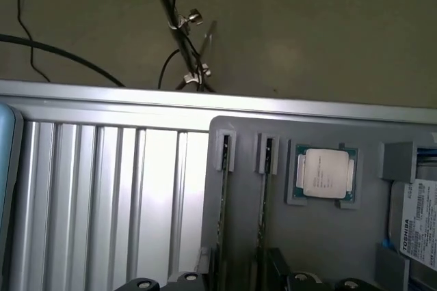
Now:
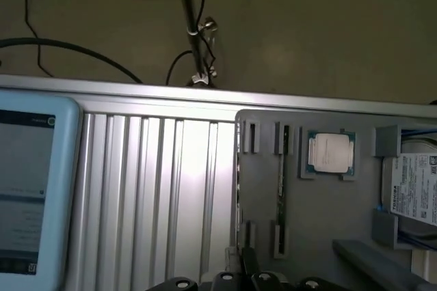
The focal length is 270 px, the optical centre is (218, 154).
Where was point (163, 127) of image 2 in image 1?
[121, 137]
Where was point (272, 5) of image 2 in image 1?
[277, 1]
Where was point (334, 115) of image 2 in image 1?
[331, 125]
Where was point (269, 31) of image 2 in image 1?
[273, 28]
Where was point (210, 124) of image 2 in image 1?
[178, 134]
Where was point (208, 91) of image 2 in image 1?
[178, 94]
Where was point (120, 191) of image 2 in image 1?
[69, 214]
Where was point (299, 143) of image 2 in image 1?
[287, 159]
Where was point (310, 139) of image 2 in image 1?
[300, 156]
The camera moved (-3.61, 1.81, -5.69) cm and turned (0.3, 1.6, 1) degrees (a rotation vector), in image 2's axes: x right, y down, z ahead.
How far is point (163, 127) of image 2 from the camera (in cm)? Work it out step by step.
Same point in image 1: (121, 137)
Lens distortion: small
Corrected for the turn = (121, 137) rotated by (-0.3, -1.6, -1) degrees = (112, 140)
Shift in x = 112 - 163 = -51 px
Pixels from centre = 112 - 218 = -106 px
Depth = (focal length · move right - pixels from centre · move ahead) / shift = (270 · (-3.61) - (-106) · (-5.69)) / (-51) = (-974.7 - 603.14) / (-51) = -1577.84 / (-51) = 30.9 cm
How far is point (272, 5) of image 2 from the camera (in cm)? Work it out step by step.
Same point in image 1: (277, 1)
Lens distortion: small
Corrected for the turn = (277, 1) rotated by (-0.3, -1.6, -1) degrees = (266, 3)
Shift in x = 266 - 272 = -6 px, too small to triangulate
Depth ≈ 119.1 cm
